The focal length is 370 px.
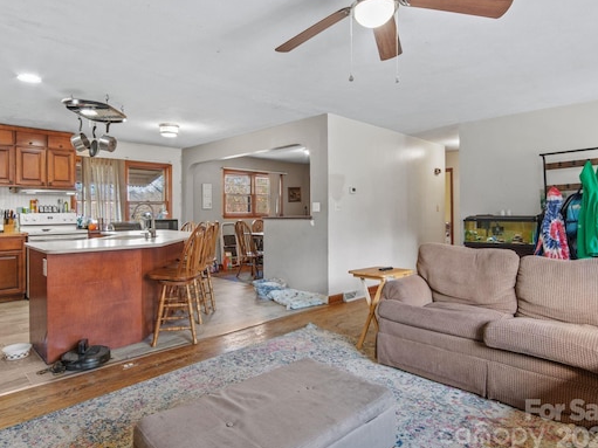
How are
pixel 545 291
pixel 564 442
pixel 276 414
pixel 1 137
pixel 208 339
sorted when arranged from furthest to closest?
pixel 1 137
pixel 208 339
pixel 545 291
pixel 564 442
pixel 276 414

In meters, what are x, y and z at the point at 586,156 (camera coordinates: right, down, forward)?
(3.19, -0.76, 4.38)

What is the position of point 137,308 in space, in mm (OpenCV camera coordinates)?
(-1435, 745, 3202)

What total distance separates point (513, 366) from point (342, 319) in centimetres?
193

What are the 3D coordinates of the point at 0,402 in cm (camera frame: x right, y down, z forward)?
(-184, 110, 217)

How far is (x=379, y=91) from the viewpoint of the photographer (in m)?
3.89

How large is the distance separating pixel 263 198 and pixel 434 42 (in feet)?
20.1

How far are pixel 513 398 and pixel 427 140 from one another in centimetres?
517

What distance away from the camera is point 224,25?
7.88ft

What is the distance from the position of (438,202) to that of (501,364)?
5039 millimetres

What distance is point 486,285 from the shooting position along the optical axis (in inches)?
116

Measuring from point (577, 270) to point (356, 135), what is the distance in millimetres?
3112

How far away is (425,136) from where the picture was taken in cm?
629

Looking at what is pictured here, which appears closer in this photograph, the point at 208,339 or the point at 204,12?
the point at 204,12

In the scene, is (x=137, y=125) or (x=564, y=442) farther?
(x=137, y=125)

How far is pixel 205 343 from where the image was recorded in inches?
127

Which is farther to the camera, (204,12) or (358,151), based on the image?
(358,151)

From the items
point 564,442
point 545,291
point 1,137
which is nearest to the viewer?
point 564,442

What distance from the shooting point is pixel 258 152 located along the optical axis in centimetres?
577

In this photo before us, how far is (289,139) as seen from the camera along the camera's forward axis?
5.24 m

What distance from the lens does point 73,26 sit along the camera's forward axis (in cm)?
232

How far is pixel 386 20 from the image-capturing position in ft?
6.00

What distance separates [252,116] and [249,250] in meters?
2.59
